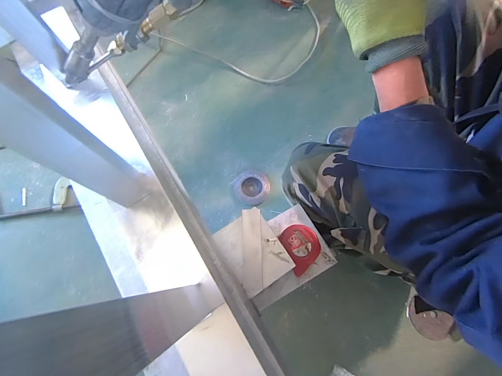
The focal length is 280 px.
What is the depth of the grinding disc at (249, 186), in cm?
75.1
